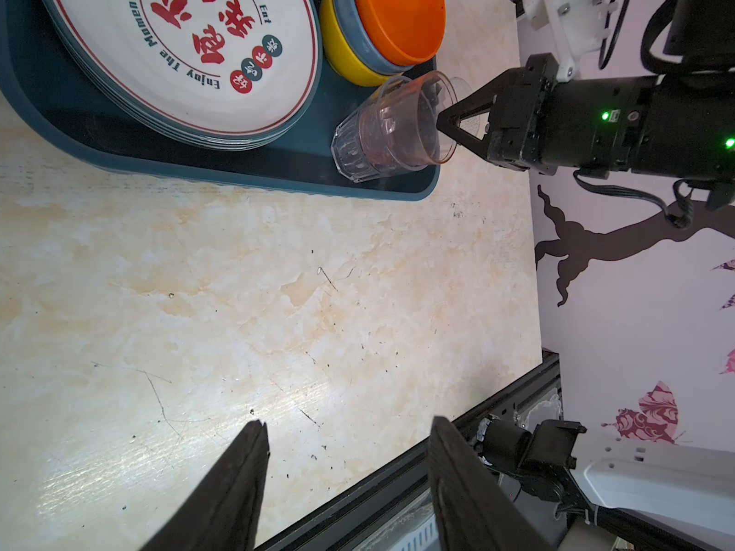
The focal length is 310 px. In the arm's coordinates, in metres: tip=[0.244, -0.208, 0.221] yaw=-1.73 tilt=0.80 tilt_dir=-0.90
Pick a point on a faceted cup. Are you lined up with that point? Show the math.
Faceted cup: pixel (349, 155)
Going straight down, the gripper lands at: (199, 345)
Error right in the image: about 0.131 m
Error up in the image: about 0.177 m
Image right, in the arm's axes = (cos(yaw), sin(yaw)) = (cos(-1.73), sin(-1.73)) = (-0.159, -0.987)
Image up, in the arm's axes = (-sin(yaw), cos(yaw)) = (0.987, -0.159)
Move = error right * image right + error up * image up = 0.131 * (-0.159, -0.987) + 0.177 * (0.987, -0.159) = (0.154, -0.157) m
Target = tip + move = (0.244, -0.208) + (0.154, -0.157) = (0.398, -0.365) m
Distance to move = sqrt(0.154^2 + (-0.157)^2) = 0.220 m
Lined up (within 0.02 m)? 0.220 >= 0.02, so no
